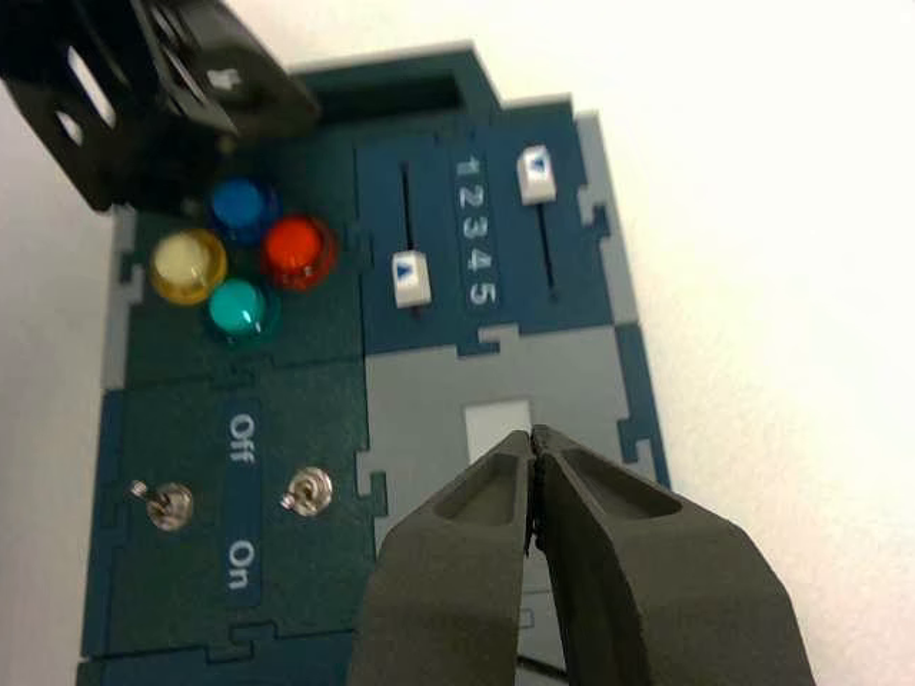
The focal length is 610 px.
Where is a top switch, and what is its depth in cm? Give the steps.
Position in the image: (536, 177)
Edge pixels: (531, 148), (540, 201)
Size in pixels = sqrt((540 - 531)^2 + (201 - 148)^2) = 54 px
True size ≈ 2.1 cm
Depth = focal length * true size / size in pixels = 610 * 2.1 / 54 = 23.7 cm
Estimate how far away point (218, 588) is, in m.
0.217
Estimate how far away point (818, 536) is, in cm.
29.0
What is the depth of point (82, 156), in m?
0.180
